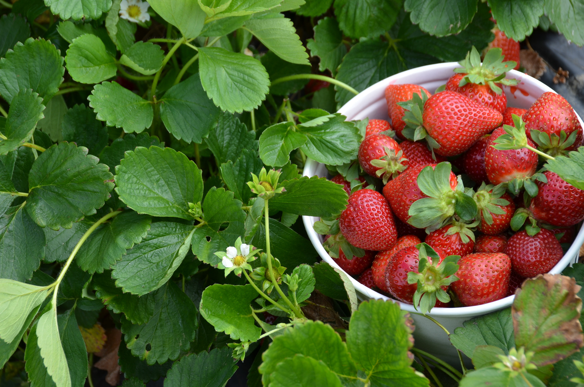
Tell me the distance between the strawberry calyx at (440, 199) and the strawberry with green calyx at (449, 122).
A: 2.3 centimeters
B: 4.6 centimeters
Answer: B
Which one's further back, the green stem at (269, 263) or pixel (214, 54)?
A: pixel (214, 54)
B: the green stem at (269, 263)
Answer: A
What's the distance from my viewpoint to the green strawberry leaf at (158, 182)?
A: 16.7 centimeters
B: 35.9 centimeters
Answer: B
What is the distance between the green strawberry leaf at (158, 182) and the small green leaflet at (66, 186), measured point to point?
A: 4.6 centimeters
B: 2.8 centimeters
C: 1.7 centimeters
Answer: A
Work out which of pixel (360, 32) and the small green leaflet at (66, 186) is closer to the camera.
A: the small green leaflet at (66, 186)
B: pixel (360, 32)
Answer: A
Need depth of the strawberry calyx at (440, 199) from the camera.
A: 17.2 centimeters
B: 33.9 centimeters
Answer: B
